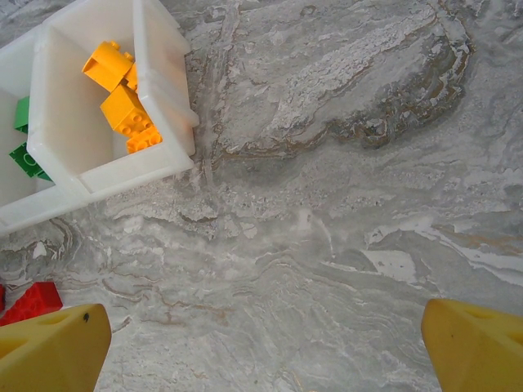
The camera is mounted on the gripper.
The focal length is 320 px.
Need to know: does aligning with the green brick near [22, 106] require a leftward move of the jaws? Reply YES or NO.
YES

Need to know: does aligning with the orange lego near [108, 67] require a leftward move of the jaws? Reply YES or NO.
YES

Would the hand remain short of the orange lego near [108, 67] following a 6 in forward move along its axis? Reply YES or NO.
YES

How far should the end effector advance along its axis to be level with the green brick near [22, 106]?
I'd say 12.4 in.

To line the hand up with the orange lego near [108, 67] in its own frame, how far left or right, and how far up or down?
Move the gripper 5.9 in to the left and 2.1 in up.

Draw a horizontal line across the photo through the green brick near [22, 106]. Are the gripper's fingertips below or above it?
The gripper's fingertips appear below the green brick near [22, 106] in the photo.

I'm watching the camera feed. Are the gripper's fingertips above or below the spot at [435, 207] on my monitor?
In the photo, the gripper's fingertips are below the spot at [435, 207].

